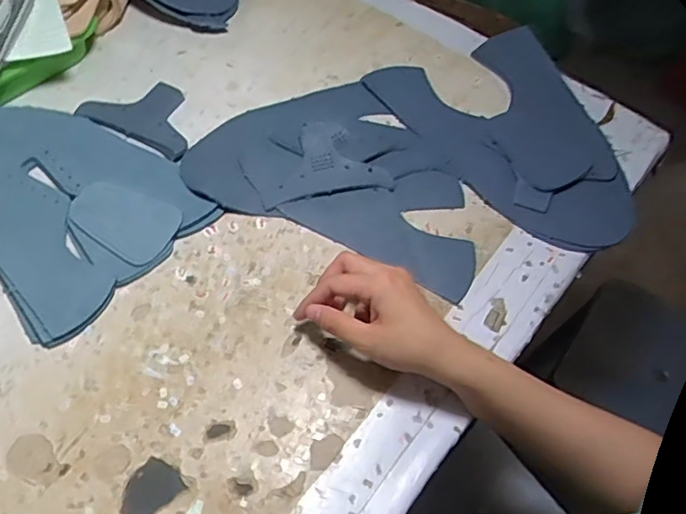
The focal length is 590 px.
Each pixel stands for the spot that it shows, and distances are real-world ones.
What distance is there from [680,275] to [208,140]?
1558mm

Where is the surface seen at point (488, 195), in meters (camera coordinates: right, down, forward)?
(0.138, -0.058, 0.561)

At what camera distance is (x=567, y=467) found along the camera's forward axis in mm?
446

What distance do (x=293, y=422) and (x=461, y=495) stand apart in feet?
0.811

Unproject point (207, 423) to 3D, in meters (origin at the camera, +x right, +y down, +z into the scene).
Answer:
(-0.100, 0.123, 0.438)

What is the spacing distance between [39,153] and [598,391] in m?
0.733

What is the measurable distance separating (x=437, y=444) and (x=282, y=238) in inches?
8.64

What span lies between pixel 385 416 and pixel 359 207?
0.639 ft

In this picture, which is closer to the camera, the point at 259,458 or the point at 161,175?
the point at 259,458

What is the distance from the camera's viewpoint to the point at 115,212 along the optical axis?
527 mm

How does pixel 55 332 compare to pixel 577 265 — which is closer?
pixel 55 332

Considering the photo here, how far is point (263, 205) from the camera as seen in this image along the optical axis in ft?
1.791

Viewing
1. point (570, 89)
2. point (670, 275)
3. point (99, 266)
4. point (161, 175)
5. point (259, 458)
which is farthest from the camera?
point (670, 275)

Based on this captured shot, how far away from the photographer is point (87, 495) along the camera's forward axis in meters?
0.405

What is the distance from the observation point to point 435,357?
0.423m

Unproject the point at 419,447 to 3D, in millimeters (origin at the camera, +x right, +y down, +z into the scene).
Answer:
(57, 140, 438)

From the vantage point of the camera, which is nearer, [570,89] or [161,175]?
[161,175]

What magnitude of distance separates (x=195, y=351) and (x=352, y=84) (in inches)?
13.07

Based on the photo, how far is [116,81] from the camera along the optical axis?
24.87 inches

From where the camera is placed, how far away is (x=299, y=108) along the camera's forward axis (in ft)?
1.980

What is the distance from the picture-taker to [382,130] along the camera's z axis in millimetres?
602

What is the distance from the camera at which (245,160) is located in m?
0.563

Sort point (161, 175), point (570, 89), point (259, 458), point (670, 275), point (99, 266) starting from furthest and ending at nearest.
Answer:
point (670, 275) → point (570, 89) → point (161, 175) → point (99, 266) → point (259, 458)
